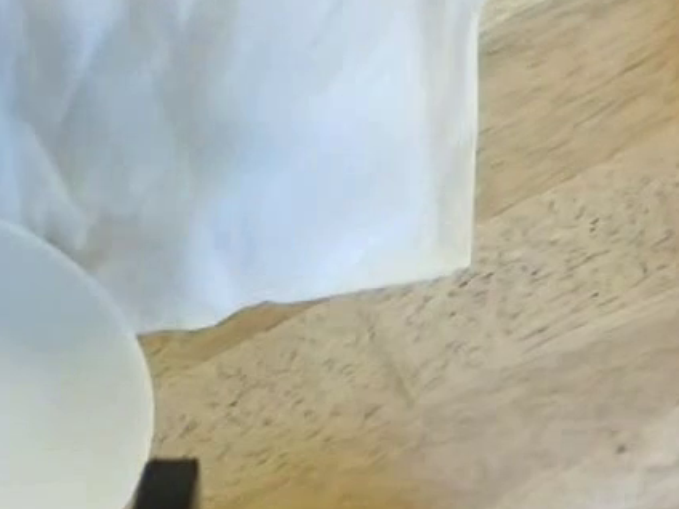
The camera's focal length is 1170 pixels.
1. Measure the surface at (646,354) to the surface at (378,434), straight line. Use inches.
4.1
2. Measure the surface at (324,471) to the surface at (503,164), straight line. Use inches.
5.3
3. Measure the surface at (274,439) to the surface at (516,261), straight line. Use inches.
4.2
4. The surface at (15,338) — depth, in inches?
13.7
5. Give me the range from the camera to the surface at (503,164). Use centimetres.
37.9
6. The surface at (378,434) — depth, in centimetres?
43.0
